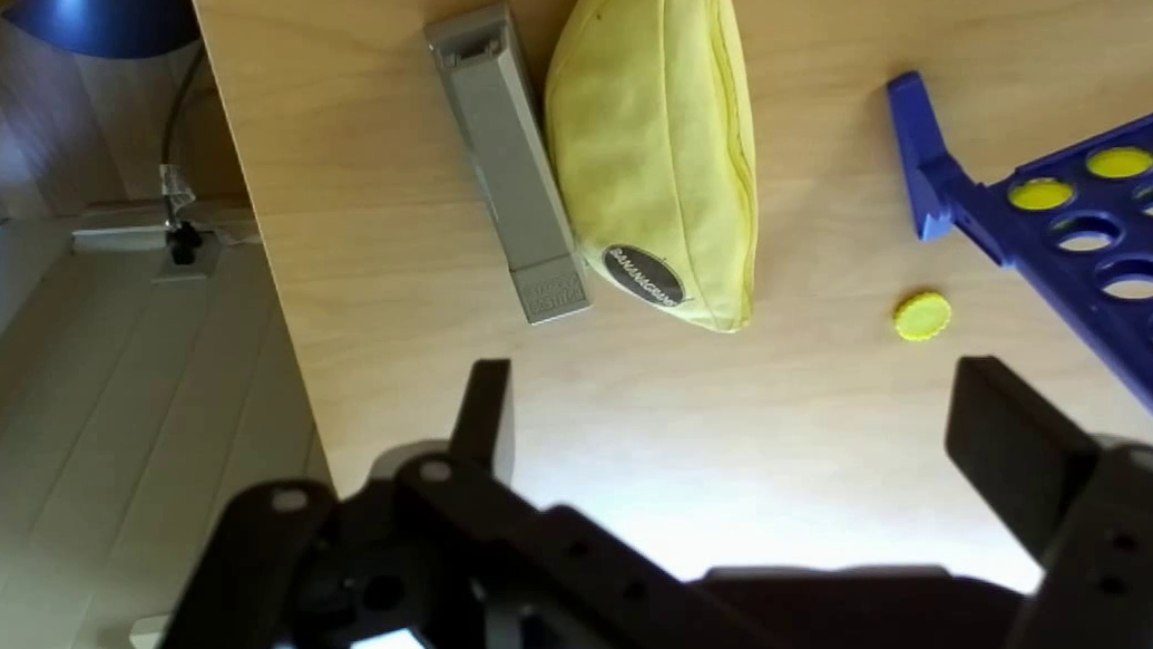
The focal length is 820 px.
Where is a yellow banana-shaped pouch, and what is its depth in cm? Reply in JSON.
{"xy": [645, 95], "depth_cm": 32.9}
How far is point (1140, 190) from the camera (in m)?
0.34
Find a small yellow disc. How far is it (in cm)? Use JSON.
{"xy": [921, 312], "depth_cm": 47.2}
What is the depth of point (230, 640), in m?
0.08
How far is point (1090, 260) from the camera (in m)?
0.32
